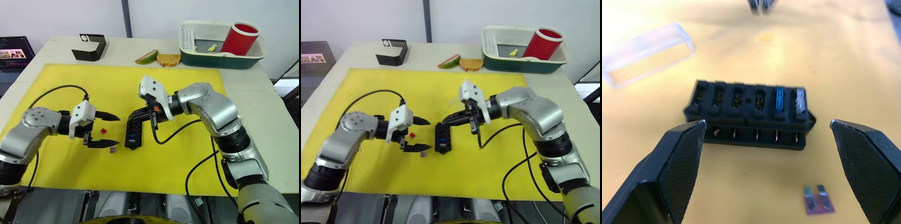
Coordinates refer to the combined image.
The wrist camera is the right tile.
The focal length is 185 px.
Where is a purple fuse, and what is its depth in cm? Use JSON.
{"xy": [815, 201], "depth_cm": 12.2}
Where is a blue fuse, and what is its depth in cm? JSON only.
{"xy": [781, 99], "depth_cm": 13.4}
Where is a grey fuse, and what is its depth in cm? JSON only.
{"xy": [800, 100], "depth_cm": 13.4}
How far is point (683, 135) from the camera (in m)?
0.07
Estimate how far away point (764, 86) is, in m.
0.14
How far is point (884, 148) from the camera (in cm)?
6.5
